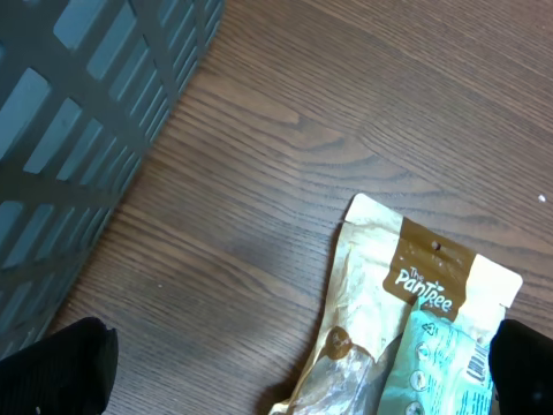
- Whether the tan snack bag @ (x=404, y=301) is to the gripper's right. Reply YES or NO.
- YES
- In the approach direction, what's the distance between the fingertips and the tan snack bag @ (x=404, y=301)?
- roughly 0.15 m
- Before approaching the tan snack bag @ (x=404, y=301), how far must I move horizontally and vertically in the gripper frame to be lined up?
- 0.08 m to the right and 0.11 m down
